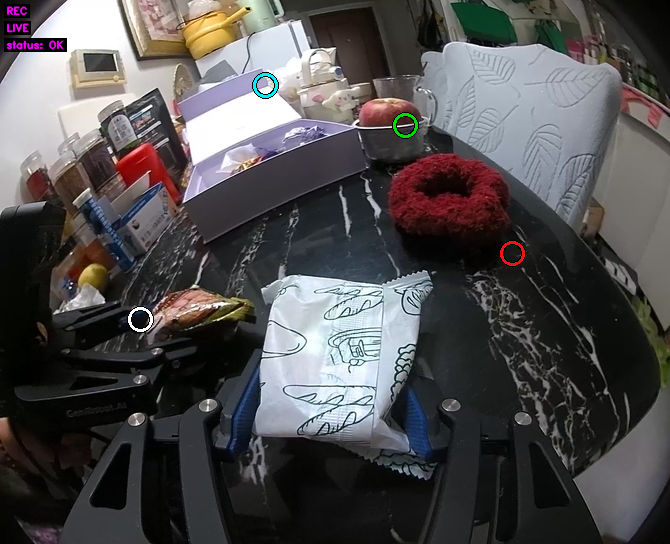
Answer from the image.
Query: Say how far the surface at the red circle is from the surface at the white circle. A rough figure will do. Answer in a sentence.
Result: They're about 28 centimetres apart.
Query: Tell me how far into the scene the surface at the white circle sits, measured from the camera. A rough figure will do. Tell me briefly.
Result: Approximately 16 centimetres.
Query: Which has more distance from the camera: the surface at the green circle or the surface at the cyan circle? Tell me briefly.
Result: Farther: the surface at the cyan circle
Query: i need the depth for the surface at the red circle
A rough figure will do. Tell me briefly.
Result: 15 centimetres or so.
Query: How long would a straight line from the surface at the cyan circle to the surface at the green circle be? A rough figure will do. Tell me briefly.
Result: About 46 centimetres.
